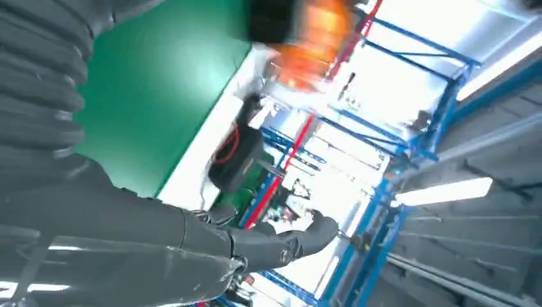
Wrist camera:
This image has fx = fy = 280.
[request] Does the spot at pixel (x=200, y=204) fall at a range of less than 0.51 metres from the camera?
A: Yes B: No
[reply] B: No
